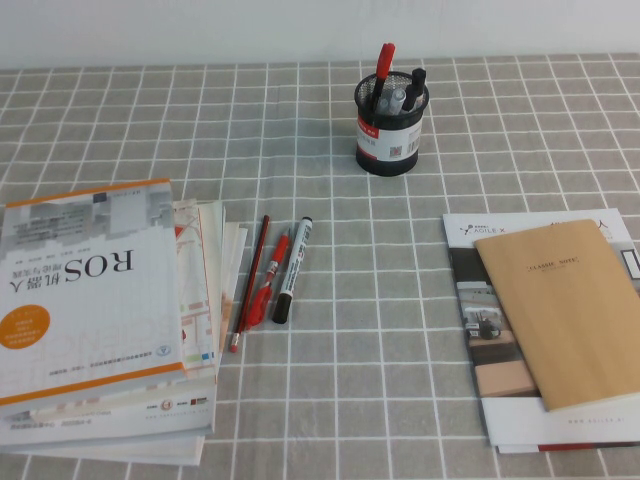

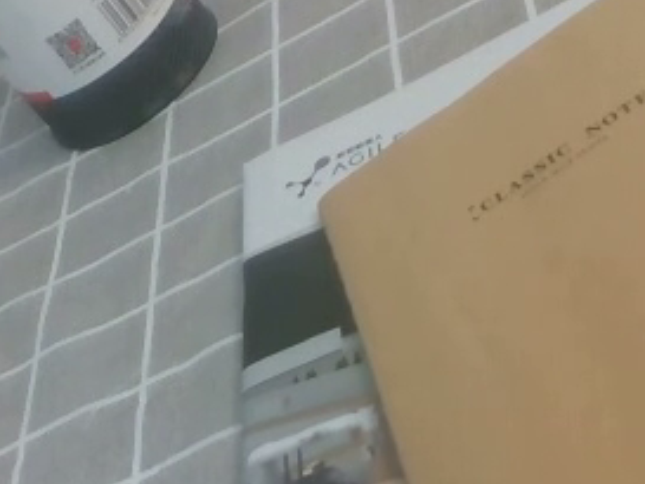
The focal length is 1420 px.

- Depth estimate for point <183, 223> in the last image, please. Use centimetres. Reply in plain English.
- The estimated depth of point <183, 223> in the last image from the camera is 49.7 cm.
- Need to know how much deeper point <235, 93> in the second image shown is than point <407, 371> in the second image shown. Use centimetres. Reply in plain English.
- The extra depth of point <235, 93> in the second image shown over point <407, 371> in the second image shown is 18.3 cm.
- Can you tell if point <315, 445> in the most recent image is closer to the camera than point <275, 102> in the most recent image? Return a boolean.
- true
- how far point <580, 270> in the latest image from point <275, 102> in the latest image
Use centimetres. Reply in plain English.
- The vector from point <580, 270> in the latest image to point <275, 102> in the latest image has a length of 19.9 cm.
